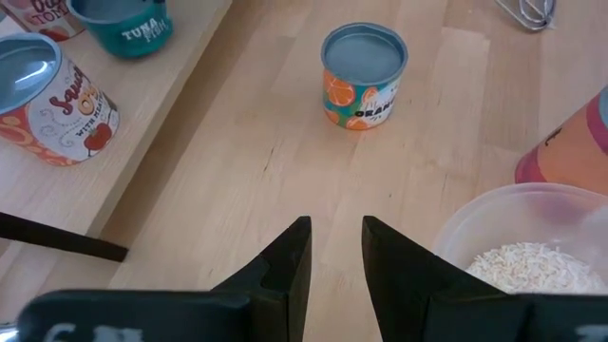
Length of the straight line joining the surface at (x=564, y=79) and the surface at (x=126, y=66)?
386 mm

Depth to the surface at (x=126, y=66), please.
250 mm

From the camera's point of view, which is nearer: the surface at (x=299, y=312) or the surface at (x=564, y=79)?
The surface at (x=299, y=312)

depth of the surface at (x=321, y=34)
317 mm

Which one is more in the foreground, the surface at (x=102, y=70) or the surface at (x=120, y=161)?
The surface at (x=120, y=161)

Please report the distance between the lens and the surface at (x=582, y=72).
282 mm

